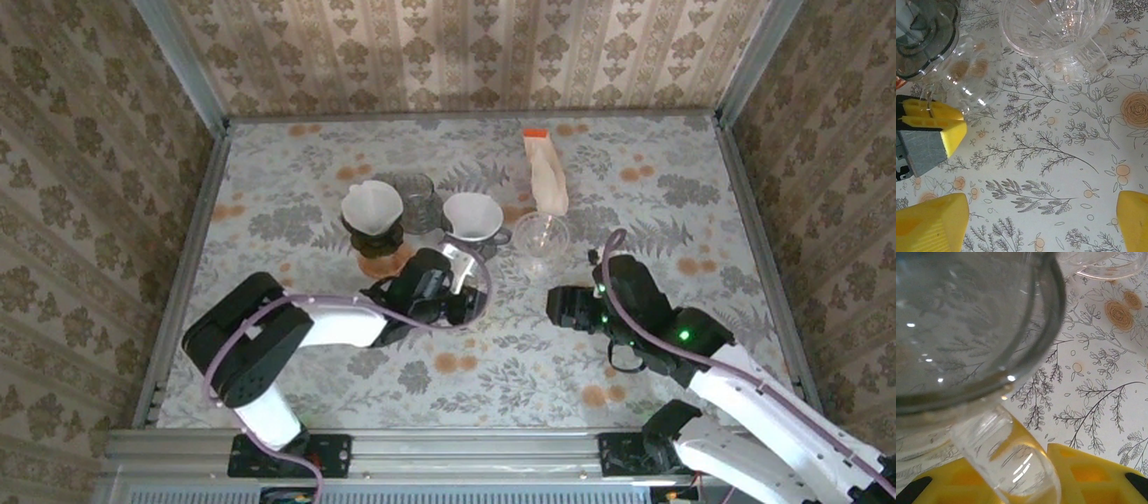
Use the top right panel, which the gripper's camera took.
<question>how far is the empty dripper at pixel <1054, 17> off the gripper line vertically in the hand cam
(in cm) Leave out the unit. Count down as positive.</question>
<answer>-7.7</answer>
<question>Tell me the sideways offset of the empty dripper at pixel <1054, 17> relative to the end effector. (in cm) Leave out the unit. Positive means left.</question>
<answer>-2.0</answer>
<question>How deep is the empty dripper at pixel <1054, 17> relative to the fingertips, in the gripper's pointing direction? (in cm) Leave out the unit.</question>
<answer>24.4</answer>
